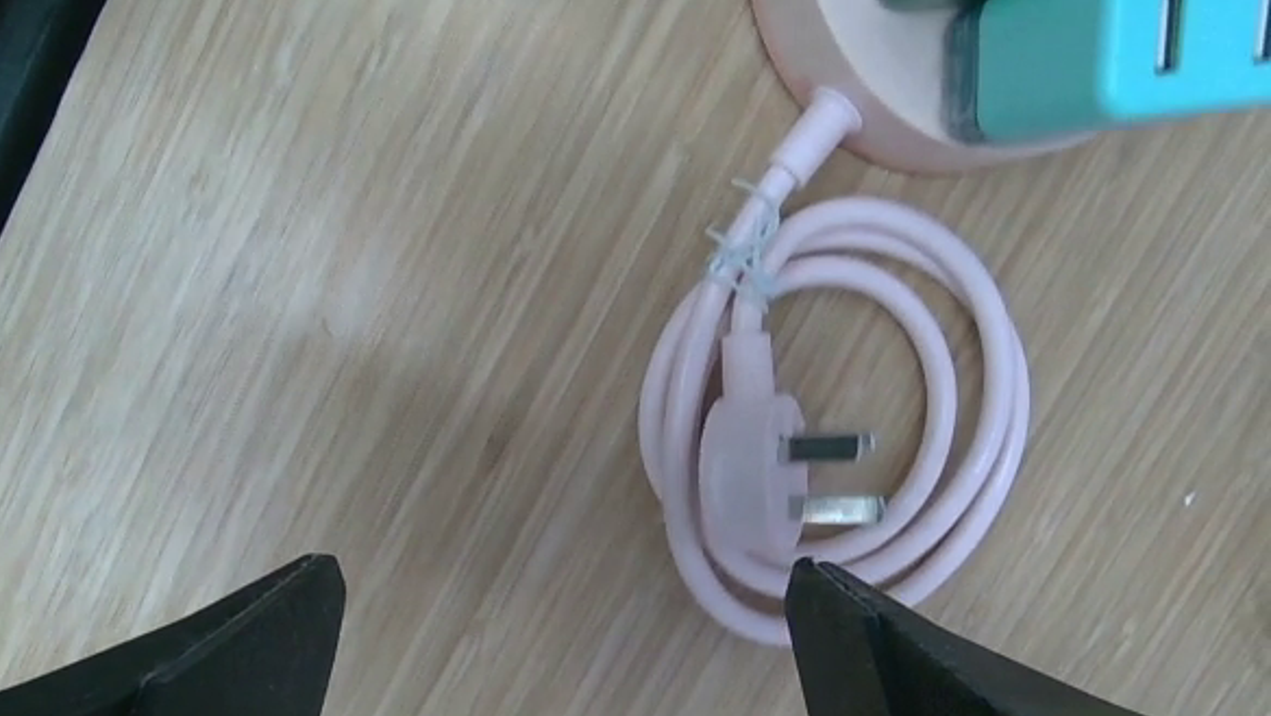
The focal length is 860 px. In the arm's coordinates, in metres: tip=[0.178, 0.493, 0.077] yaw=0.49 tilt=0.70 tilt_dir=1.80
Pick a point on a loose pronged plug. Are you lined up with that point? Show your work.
Loose pronged plug: pixel (760, 475)
Where the gripper would land if lowered straight down: (513, 501)
Gap right in the picture ≈ 0.049 m
Gap up in the picture ≈ 0.011 m
Picture right, in the arm's axes = (cos(yaw), sin(yaw)) = (cos(0.49), sin(0.49)) = (0.882, 0.471)
Picture up, in the arm's axes = (-sin(yaw), cos(yaw)) = (-0.471, 0.882)
Move = gap right × picture right + gap up × picture up = 0.049 × (0.882, 0.471) + 0.011 × (-0.471, 0.882) = (0.038, 0.033) m
Target = tip + move = (0.178, 0.493) + (0.038, 0.033) = (0.216, 0.526) m
Length of the move = √(0.038² + 0.033²) = 0.050 m
Lined up (within 0.02 m)? 0.050 ≥ 0.02, so no
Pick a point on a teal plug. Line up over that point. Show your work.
Teal plug: pixel (1119, 44)
Where the gripper would land if lowered straight down: (513, 501)
Gap right in the picture ≈ 0.084 m
Gap up in the picture ≈ 0.088 m
Picture right, in the arm's axes = (cos(yaw), sin(yaw)) = (cos(0.49), sin(0.49)) = (0.882, 0.471)
Picture up, in the arm's axes = (-sin(yaw), cos(yaw)) = (-0.471, 0.882)
Move = gap right × picture right + gap up × picture up = 0.084 × (0.882, 0.471) + 0.088 × (-0.471, 0.882) = (0.033, 0.117) m
Target = tip + move = (0.178, 0.493) + (0.033, 0.117) = (0.211, 0.610) m
Length of the move = √(0.033² + 0.117²) = 0.122 m
Lined up to begin with (within 0.02 m)? 0.122 ≥ 0.02, so no
